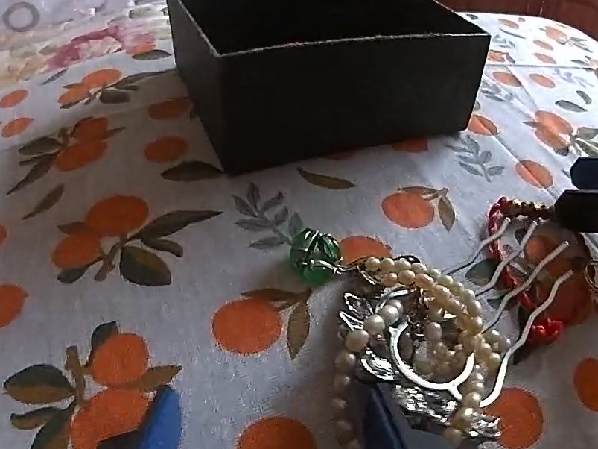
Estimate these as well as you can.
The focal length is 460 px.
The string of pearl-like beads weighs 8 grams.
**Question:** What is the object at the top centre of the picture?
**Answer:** It is an open black box.

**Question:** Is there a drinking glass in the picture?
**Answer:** No, there is not.

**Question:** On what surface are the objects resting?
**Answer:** They are resting on a white tablecloth printed with orange fruit and leaves.

**Question:** Estimate the green bead at (314, 251)'s real width, not how big it looks in the image. No need to be exact.
**Answer:** 2 centimeters.

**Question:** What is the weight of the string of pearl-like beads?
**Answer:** The string of pearl-like beads weighs 8 grams.

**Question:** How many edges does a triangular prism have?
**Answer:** Nine edges.

